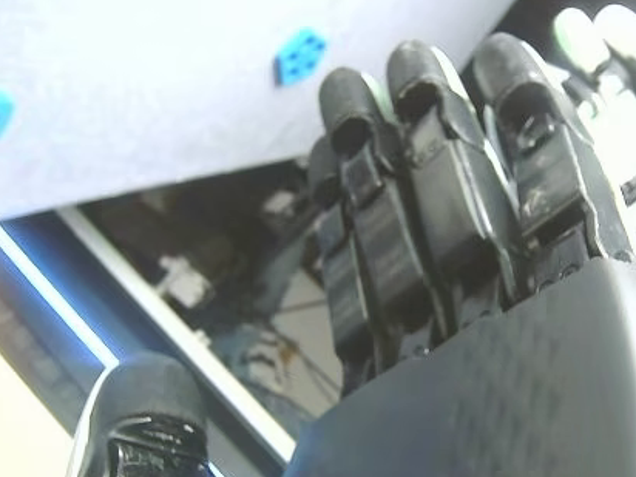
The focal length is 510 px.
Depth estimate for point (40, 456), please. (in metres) about 0.485 m
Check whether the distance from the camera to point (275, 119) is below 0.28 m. no
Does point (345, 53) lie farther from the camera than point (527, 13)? no
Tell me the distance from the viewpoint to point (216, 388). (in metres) about 0.603 m
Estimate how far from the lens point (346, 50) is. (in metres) about 0.539 m
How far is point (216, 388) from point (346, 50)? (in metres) about 0.399 m
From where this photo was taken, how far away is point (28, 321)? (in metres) about 0.560 m
